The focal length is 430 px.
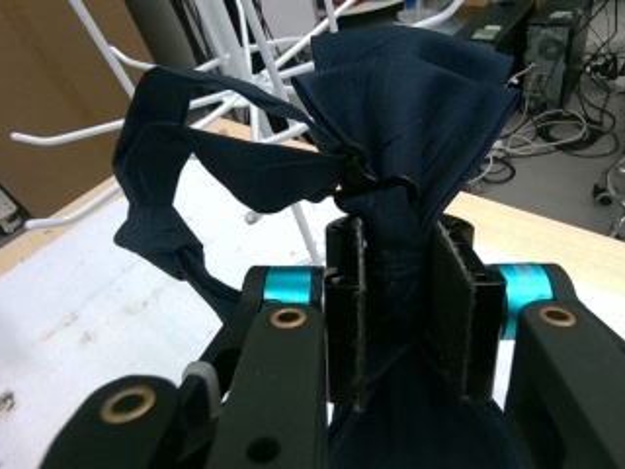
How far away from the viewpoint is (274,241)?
1.397ft

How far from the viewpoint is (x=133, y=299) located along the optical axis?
1.367 feet

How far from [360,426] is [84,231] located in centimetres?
50.1

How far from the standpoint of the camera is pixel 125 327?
15.49 inches

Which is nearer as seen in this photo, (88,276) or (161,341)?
(161,341)

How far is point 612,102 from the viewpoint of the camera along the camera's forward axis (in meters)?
1.48

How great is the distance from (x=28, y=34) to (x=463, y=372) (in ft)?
6.13

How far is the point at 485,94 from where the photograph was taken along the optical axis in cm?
9.7

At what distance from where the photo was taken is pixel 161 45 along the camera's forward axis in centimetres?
203.2

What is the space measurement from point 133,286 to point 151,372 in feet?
0.36

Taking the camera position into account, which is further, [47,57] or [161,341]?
[47,57]

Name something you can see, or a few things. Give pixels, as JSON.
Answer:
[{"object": "dark navy bow tie", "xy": [397, 147]}, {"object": "strap", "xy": [225, 159]}]

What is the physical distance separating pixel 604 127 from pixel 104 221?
5.135 feet

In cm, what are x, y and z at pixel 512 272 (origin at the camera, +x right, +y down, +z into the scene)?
(3.9, 0.7, 8.0)

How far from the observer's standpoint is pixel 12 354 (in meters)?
0.40

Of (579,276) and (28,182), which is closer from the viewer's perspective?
(579,276)

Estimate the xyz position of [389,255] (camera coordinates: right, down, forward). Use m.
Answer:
(0.019, 0.005, 0.101)

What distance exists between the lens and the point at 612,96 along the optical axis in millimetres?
1508
